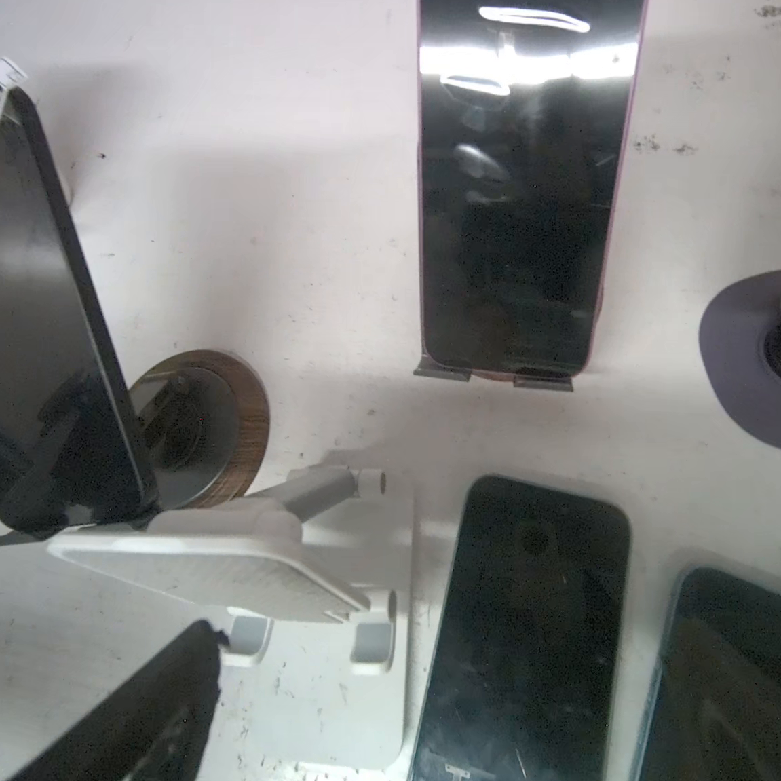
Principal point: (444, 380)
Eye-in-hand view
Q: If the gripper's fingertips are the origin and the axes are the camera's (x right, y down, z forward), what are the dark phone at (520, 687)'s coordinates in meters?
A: 0.030, 0.062, 0.086
